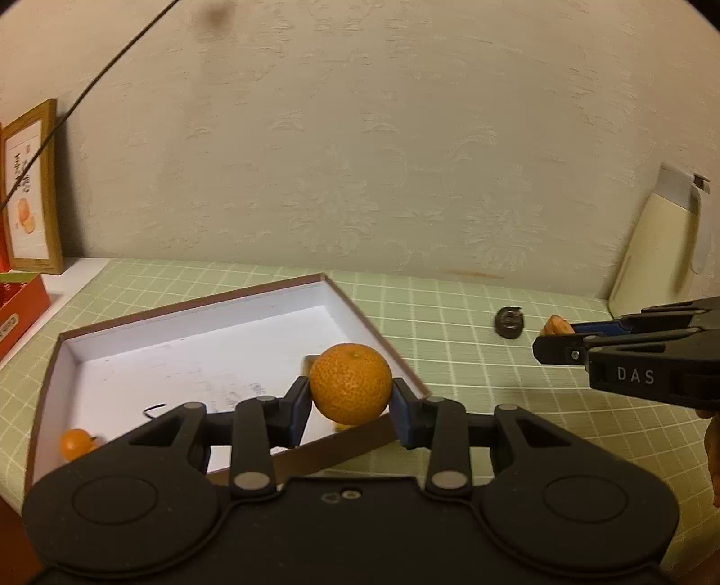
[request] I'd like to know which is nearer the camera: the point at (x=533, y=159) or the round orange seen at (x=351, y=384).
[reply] The round orange seen at (x=351, y=384) is closer.
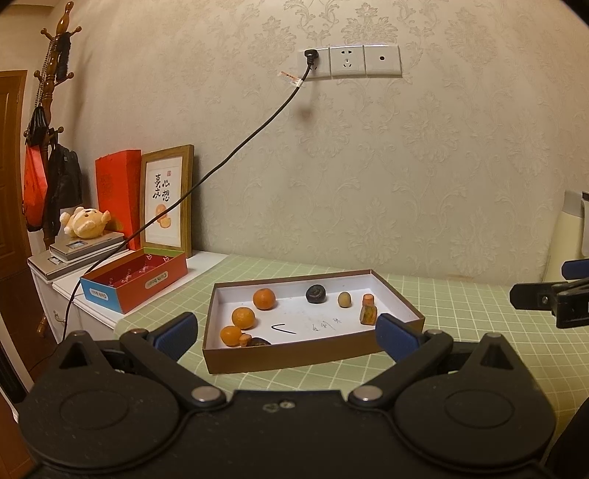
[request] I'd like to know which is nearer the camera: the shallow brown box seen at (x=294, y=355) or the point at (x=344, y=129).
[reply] The shallow brown box seen at (x=294, y=355) is closer.
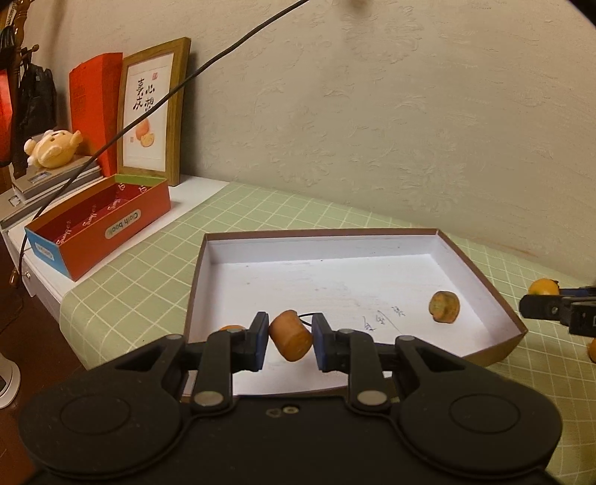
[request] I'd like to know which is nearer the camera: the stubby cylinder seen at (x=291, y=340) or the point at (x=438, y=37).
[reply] The stubby cylinder seen at (x=291, y=340) is closer.
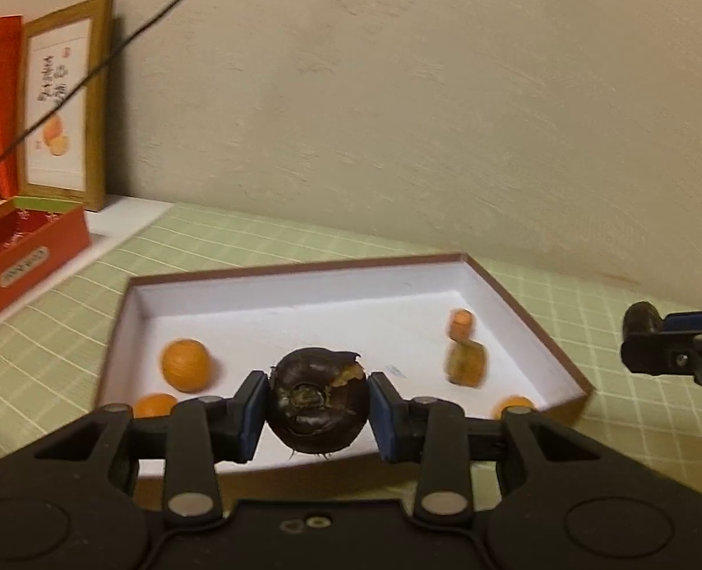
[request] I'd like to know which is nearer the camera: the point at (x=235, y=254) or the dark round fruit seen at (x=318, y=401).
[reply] The dark round fruit seen at (x=318, y=401) is closer.
